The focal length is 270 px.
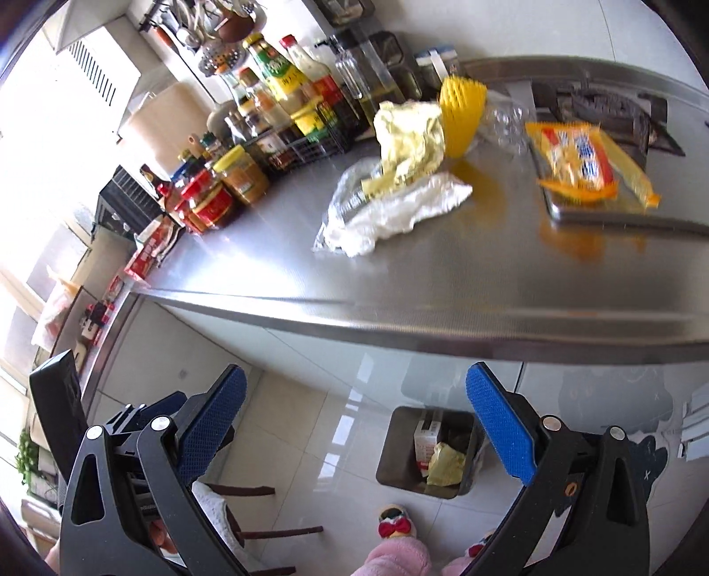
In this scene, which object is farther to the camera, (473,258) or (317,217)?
(317,217)

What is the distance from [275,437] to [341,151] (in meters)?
1.16

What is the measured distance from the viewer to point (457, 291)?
0.18m

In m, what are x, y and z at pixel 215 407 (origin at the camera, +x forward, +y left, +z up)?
(0.078, 0.047, -0.040)

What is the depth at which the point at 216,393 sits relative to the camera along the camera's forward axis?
3.19 inches

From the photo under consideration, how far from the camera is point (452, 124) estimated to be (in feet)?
0.71

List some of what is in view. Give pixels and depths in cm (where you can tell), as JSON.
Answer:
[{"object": "dark bin", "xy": [399, 461], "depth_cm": 56.3}, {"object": "metal tray", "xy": [590, 213]}, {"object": "white tissue", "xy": [399, 213], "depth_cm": 23.2}, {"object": "yellow cup", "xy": [461, 115], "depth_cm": 20.7}, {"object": "clear plastic bag", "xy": [350, 200]}, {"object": "crumpled yellow wrapper", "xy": [412, 133], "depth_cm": 22.9}]

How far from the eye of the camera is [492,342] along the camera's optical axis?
0.15 metres

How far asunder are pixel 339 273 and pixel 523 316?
0.519ft

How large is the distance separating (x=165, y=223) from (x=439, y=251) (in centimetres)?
91.6

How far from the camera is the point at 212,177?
451mm

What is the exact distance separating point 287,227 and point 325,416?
911mm

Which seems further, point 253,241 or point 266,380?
point 266,380

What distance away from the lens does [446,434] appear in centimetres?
60.7

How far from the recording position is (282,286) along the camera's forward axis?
275 mm

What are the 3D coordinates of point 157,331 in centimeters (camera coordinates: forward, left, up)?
(86.1, 77.0, -15.7)

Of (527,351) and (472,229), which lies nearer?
(527,351)

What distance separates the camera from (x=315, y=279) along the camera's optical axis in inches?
10.07
